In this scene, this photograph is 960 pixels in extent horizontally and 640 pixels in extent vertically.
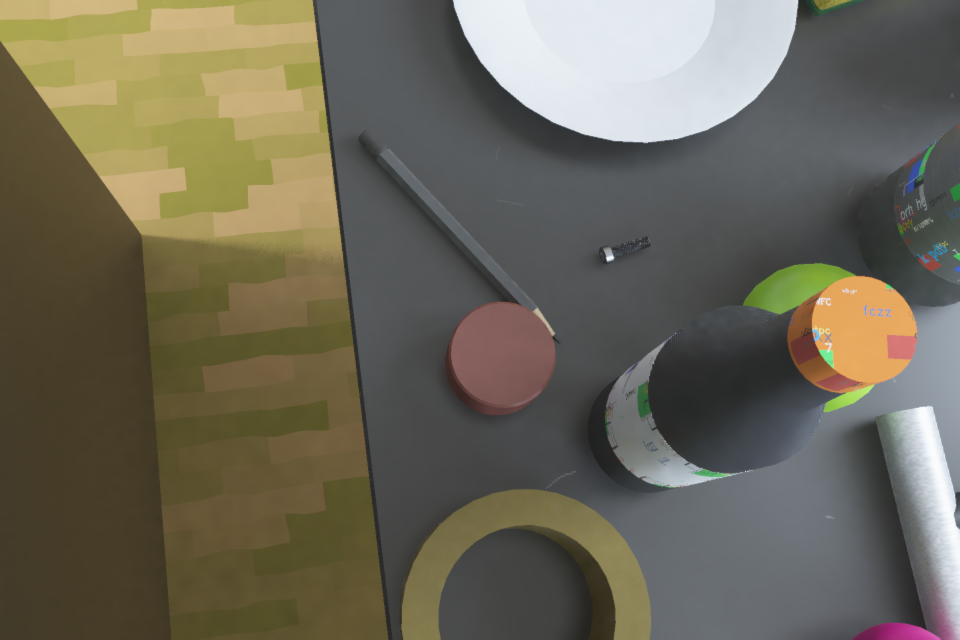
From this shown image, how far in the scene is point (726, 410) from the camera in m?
0.338

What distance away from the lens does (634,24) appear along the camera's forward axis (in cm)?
54.8

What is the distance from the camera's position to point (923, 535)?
481 millimetres

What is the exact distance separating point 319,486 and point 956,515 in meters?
0.883

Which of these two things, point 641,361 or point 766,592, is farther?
point 766,592

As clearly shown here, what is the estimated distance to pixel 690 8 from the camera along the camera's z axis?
0.553m

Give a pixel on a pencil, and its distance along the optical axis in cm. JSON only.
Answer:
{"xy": [448, 224], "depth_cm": 50.7}

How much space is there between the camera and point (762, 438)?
1.119 feet

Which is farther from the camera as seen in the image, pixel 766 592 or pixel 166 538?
pixel 166 538

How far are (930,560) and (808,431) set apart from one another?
17.9cm

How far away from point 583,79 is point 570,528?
0.238m

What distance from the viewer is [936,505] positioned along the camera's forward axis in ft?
1.573

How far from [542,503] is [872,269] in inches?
8.90

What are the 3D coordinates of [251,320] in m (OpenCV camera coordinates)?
(-0.290, 0.001, 1.285)

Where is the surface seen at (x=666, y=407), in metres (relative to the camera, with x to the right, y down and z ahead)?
(0.067, 0.032, 0.366)

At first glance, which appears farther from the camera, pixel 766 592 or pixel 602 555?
pixel 766 592

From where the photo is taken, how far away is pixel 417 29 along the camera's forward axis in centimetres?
53.9

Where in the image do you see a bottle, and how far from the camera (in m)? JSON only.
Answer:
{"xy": [746, 385], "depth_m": 0.326}

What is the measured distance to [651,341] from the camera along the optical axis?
51.2 centimetres
